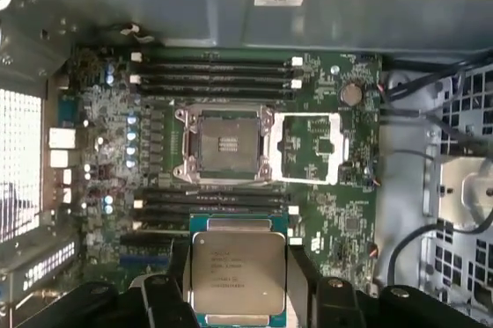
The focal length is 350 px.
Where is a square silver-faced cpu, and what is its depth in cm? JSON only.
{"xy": [224, 144], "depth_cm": 33.2}
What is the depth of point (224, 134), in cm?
33.2
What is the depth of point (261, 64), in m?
0.328
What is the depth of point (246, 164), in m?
0.332
